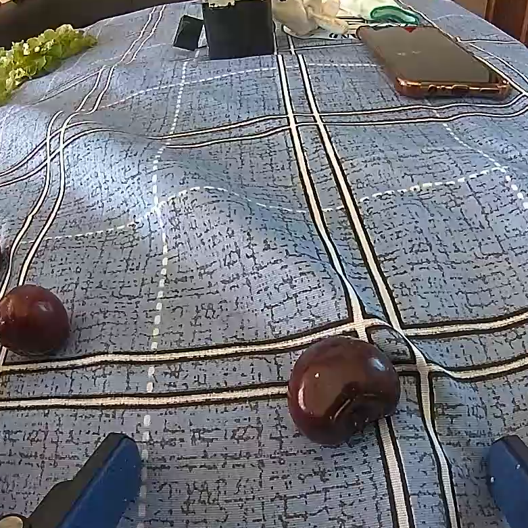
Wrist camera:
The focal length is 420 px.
A guess about which side of the phone at (431, 61) the lone plum at (343, 389) is on turned out incorrect. Which side was guessed, left or right?
=> right
Which side border of the image, right or left, has more space between it and the phone at (431, 61)?
=> left
Dragging both straight at the camera, does the phone at (431, 61) reach it before the lone plum at (343, 389)?
=> no
If the photo were rotated 90 degrees clockwise, which would be further left: the lone plum at (343, 389) or the phone at (431, 61)?
=> the lone plum
